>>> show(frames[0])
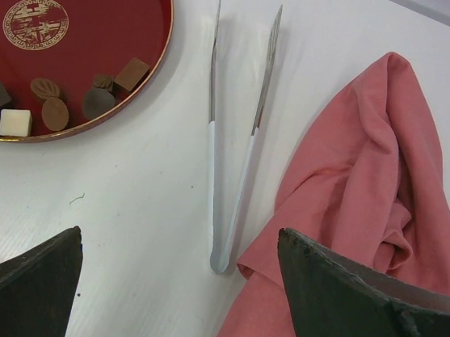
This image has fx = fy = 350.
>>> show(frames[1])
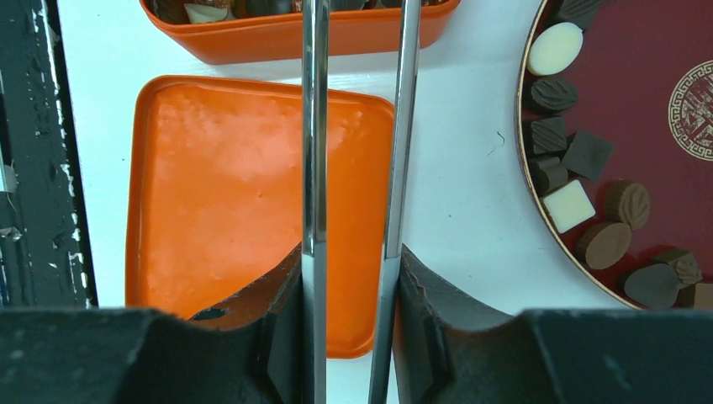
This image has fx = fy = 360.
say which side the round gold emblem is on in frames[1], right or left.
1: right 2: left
1

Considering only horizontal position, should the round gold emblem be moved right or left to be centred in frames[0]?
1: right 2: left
1

